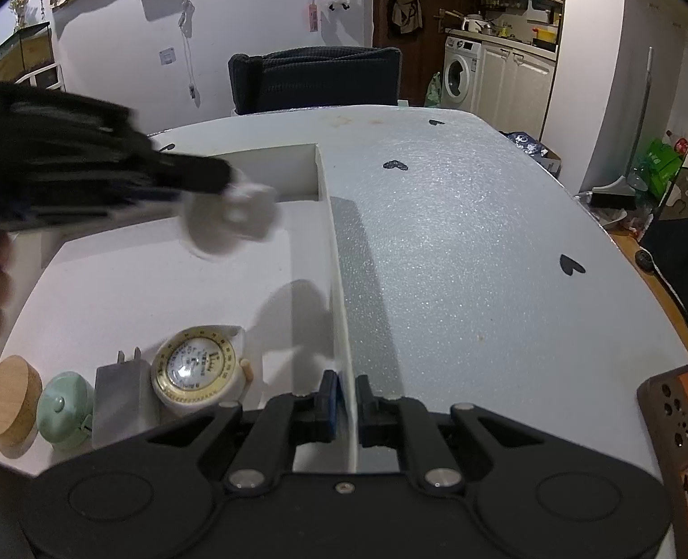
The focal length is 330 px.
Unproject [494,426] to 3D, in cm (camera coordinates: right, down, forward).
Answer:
(3.8, 3.7, 7.3)

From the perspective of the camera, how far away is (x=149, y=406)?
13.5 centimetres

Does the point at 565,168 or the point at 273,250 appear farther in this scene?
the point at 565,168

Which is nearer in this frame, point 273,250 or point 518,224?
point 273,250

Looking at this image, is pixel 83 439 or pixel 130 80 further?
pixel 130 80

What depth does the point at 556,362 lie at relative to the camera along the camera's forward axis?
0.553 feet

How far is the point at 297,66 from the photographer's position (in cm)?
57.8

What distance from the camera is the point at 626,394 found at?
146mm

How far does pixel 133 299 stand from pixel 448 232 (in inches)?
9.75

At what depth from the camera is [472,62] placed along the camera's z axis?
2.00m

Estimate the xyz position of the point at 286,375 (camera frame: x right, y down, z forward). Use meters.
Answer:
(-0.030, 0.050, 0.169)

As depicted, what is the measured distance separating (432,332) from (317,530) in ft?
0.52

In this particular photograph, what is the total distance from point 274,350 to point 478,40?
2662 mm

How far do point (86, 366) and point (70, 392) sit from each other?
3.3 centimetres

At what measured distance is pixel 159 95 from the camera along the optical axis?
0.92m

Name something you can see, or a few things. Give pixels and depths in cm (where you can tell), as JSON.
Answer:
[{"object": "dark chair", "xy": [315, 79], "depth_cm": 60.0}, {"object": "wooden lid", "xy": [10, 401]}, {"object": "grey table", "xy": [475, 257], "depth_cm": 23.7}, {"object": "white plug adapter", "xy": [119, 401], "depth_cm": 13.0}, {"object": "suction cup", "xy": [233, 217]}, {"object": "green round case", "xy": [66, 410]}]

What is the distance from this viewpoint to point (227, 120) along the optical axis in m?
0.50

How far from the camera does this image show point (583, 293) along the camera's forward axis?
210 millimetres
